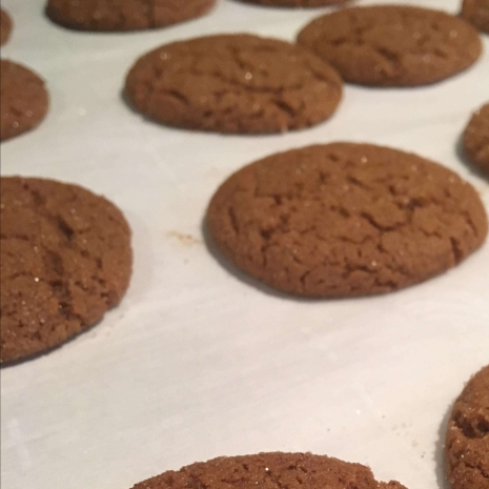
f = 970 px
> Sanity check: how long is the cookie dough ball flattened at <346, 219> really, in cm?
6.2 cm
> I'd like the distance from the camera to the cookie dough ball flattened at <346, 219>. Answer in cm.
21.4 cm
